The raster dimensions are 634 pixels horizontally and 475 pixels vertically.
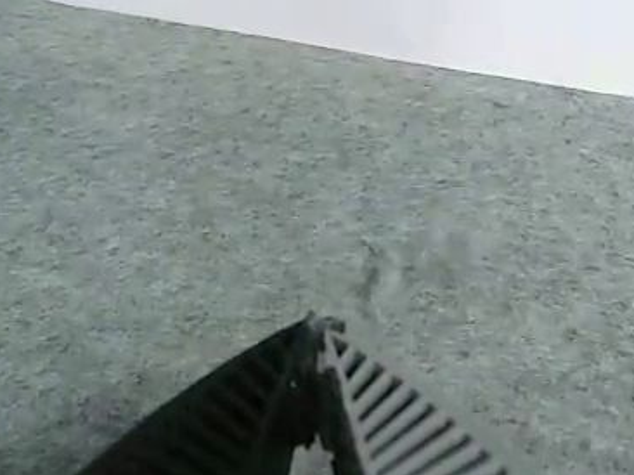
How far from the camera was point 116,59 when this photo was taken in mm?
458

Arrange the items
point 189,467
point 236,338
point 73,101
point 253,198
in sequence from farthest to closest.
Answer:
point 73,101
point 253,198
point 236,338
point 189,467

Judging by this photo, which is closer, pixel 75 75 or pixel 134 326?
pixel 134 326

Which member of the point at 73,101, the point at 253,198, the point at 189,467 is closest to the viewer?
the point at 189,467

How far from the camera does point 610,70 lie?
430 millimetres

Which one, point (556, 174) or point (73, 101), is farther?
point (73, 101)

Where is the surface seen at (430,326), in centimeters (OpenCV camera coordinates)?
(4.2, 3.3, 28.7)

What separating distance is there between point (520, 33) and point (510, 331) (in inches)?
8.41

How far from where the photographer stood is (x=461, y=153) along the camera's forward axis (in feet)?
1.256

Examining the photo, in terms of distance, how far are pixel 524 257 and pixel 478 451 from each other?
23.2 cm

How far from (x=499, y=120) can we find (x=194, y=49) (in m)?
0.187

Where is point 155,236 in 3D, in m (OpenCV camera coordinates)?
(-0.067, 0.000, 0.328)

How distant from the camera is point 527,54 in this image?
1.441 feet

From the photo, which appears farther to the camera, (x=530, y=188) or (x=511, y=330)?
(x=530, y=188)

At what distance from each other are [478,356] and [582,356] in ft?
0.123

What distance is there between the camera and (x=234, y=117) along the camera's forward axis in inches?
16.07

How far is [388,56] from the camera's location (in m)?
0.466

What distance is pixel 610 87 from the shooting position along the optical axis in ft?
1.430

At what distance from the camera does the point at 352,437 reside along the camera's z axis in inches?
4.10

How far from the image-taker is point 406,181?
0.363m

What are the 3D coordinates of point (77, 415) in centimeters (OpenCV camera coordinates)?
(-7.7, 5.7, 25.6)

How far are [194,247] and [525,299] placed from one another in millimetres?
134

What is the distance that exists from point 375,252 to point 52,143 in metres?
0.173
